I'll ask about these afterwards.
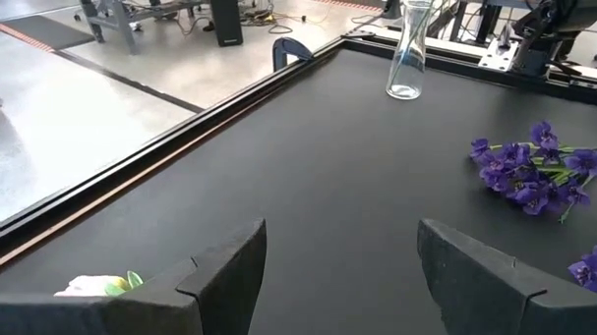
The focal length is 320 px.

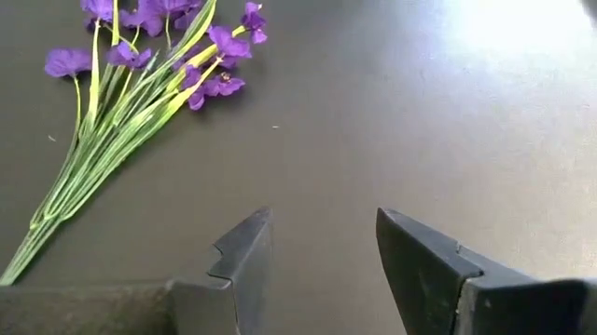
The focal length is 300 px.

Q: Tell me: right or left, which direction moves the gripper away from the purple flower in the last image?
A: right
